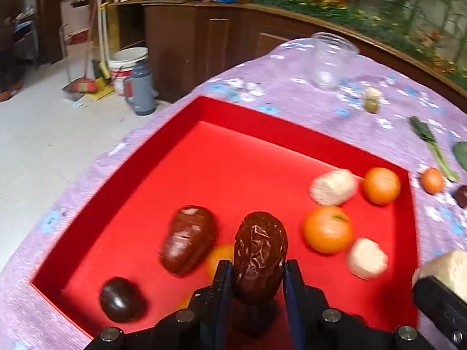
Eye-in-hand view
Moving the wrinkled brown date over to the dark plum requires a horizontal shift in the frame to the left.
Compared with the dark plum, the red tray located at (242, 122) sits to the right in the photo.
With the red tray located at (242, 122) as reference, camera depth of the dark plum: closer.
